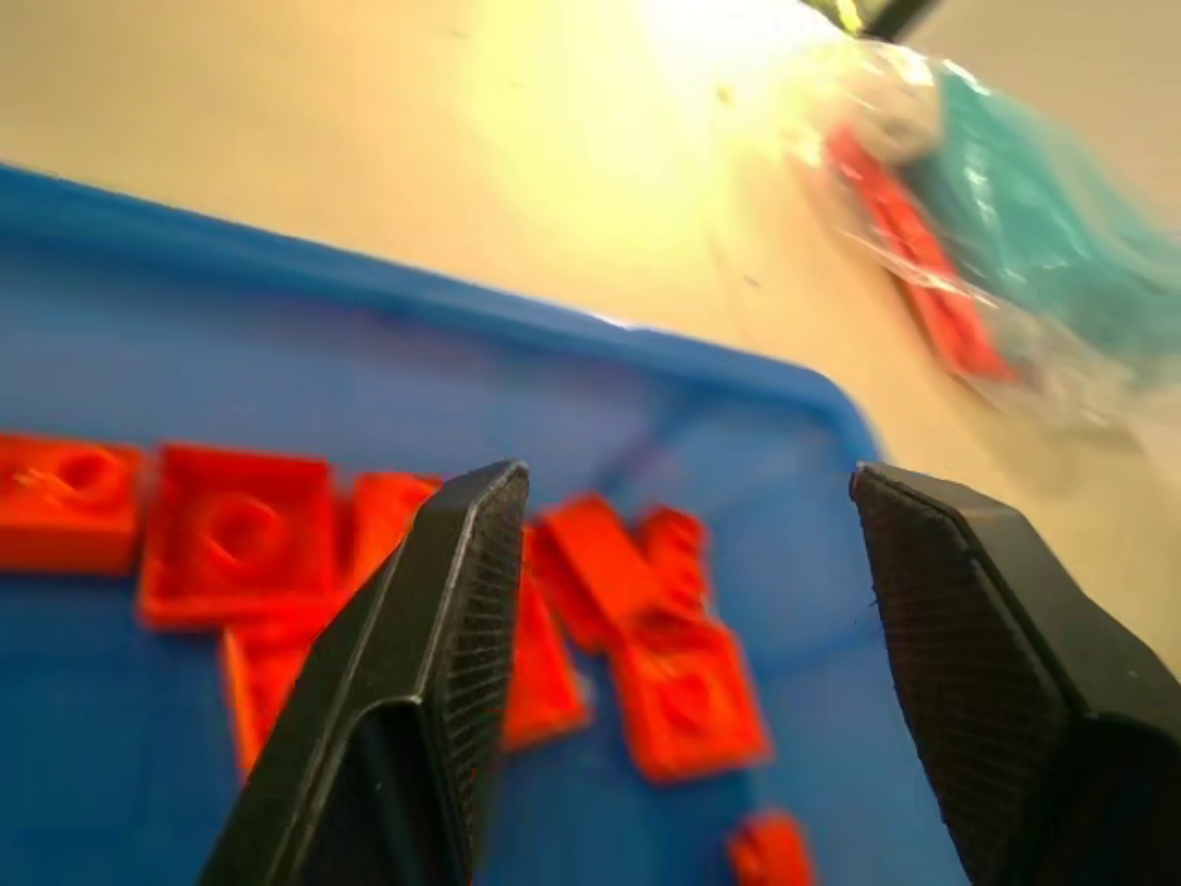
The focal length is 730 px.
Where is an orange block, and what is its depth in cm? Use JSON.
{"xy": [67, 490], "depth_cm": 11.7}
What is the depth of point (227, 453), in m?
0.131
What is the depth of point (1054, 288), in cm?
39.5
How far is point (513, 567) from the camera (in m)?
0.095
